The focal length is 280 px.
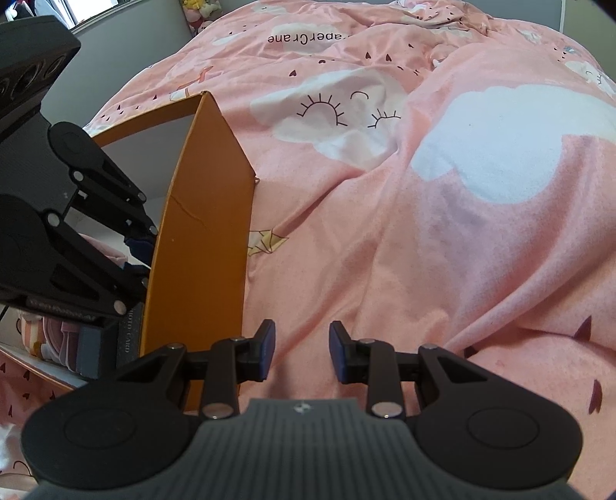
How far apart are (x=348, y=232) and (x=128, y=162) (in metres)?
0.234

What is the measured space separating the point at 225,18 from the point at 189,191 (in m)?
1.076

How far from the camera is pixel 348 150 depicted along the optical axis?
0.941 ft

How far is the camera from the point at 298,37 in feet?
1.563

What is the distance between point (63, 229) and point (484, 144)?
0.728ft

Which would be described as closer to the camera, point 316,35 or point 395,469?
point 395,469

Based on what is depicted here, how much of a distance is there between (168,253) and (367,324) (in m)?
0.122

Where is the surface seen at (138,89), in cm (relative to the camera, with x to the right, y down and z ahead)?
(-42.5, -43.5, 56.0)

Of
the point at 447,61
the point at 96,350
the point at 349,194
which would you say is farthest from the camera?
the point at 447,61

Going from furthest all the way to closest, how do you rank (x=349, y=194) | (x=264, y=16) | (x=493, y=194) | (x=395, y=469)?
(x=264, y=16) → (x=349, y=194) → (x=493, y=194) → (x=395, y=469)

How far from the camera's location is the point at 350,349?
4.09 inches

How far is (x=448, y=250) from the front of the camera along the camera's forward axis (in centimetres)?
14.9

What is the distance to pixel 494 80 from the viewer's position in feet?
0.507

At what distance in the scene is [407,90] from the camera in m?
0.315

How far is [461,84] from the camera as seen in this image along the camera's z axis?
0.606 ft

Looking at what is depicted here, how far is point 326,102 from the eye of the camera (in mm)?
305

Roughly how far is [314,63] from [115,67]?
5.406 ft

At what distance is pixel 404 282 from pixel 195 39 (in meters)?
1.039

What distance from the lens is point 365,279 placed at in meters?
0.196

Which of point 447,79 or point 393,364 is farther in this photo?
point 447,79

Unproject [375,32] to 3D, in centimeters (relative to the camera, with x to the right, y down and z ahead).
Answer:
(14.5, -45.2, 43.0)

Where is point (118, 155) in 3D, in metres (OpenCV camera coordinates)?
(-0.188, -0.105, 0.237)

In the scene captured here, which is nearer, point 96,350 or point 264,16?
point 96,350
